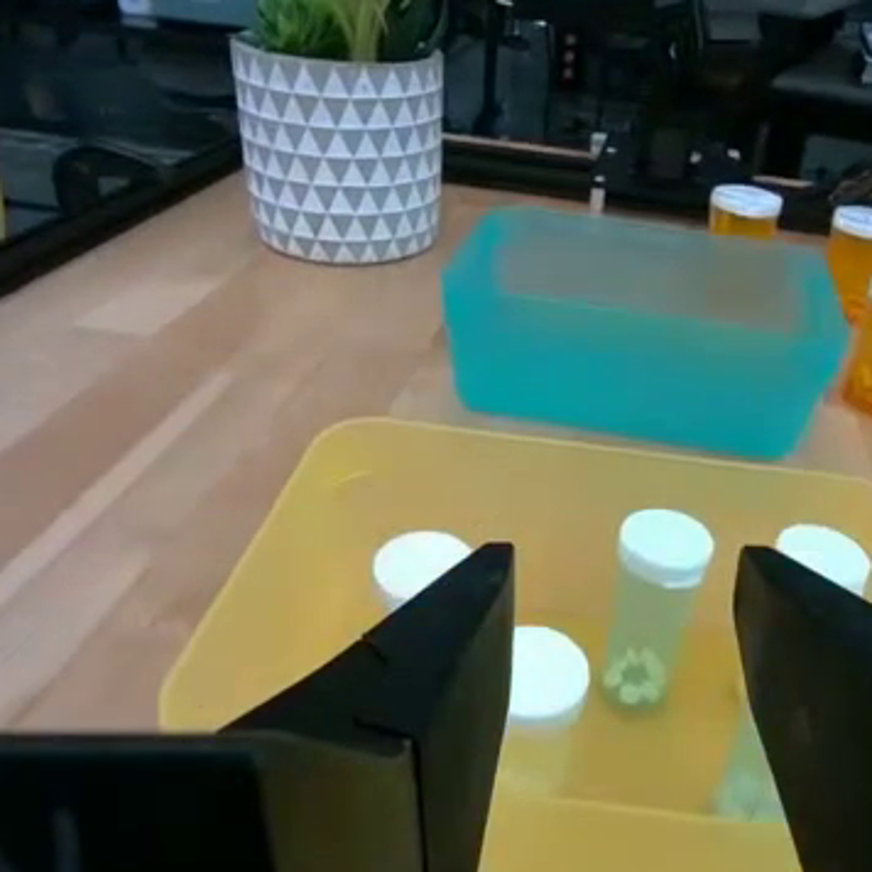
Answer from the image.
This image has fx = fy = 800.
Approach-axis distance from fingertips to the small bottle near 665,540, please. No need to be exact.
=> around 11cm
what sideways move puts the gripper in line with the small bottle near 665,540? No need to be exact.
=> 2cm right
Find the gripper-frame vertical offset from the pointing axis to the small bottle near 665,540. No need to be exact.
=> 5cm down
